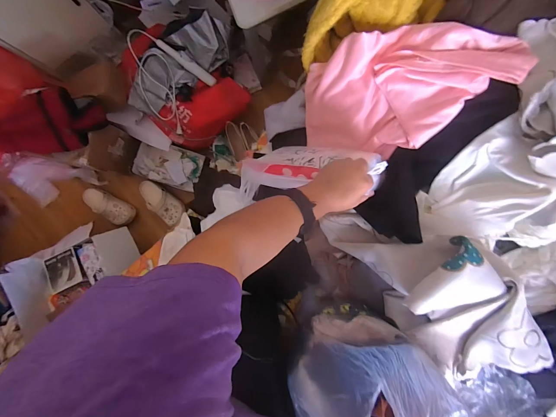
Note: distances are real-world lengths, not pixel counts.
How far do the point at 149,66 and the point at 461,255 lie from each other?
110.8 cm

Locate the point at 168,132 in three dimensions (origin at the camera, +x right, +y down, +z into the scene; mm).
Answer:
(-433, -302, 1099)

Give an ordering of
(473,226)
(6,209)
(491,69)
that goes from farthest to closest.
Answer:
(6,209) > (473,226) > (491,69)

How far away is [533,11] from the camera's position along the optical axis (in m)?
0.428

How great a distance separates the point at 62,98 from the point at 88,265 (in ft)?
1.887

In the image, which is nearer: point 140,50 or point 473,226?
point 473,226

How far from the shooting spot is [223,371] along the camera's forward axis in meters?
0.178

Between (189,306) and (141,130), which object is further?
(141,130)

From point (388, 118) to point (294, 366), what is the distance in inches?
20.03

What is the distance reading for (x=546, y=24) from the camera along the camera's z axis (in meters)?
0.430

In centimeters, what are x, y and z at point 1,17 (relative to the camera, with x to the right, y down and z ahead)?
(-86.2, -59.8, 86.8)

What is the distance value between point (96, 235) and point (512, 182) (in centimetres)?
121.7

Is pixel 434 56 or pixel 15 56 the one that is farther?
pixel 15 56

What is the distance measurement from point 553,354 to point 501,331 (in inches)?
4.07

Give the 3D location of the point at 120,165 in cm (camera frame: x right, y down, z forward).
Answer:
(-62.9, -17.2, 110.7)

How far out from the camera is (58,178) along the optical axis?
1.240 metres

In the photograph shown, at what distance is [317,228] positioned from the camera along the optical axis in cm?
63.6

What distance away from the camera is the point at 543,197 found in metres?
0.434

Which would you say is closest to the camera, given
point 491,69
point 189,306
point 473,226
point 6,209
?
point 189,306

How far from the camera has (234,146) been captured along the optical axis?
115.8 cm

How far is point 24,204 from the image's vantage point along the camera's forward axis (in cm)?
127.3

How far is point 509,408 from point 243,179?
674 millimetres

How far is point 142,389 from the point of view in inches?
4.93
